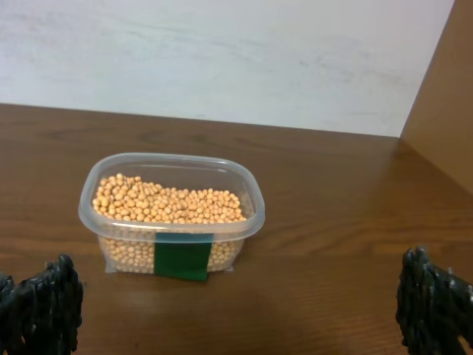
Only counting the approach direction, the dark green label is forward of the fingertip plane by 150 mm.
The dark green label is positioned to the gripper's left.
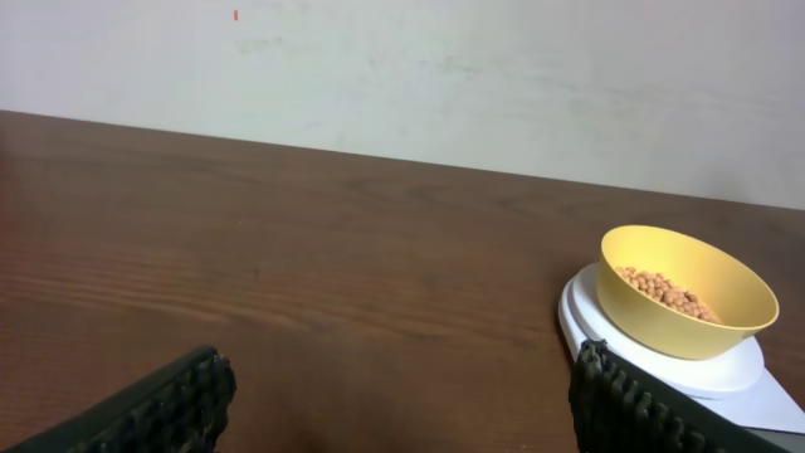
Only counting the approach direction, the white scale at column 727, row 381 is forward of the fingertip plane by 131 mm.
The white scale is positioned to the gripper's right.
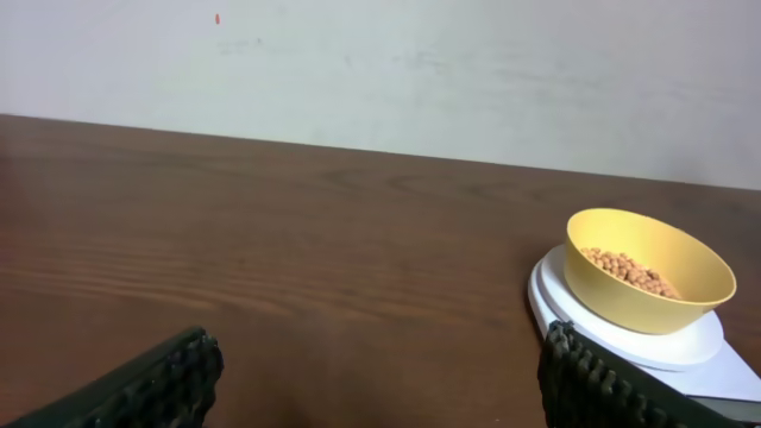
Only counting the approach direction, the white scale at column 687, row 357 is forward of the fingertip plane by 131 mm.
The white scale is positioned to the gripper's right.
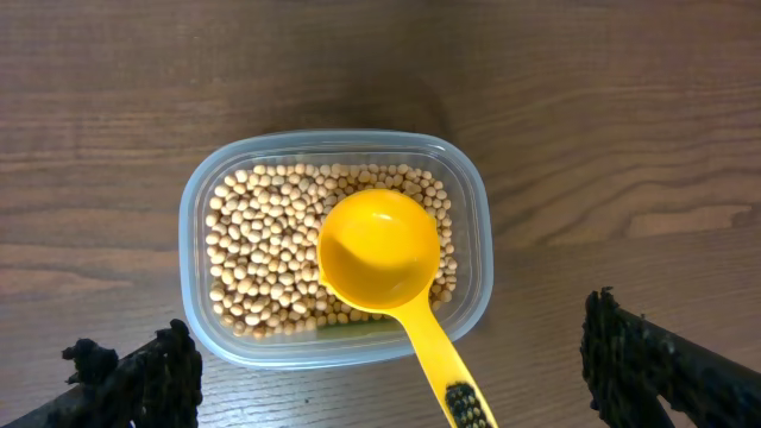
Only counting the approach direction, the yellow scoop is forward of the fingertip plane by 115 mm.
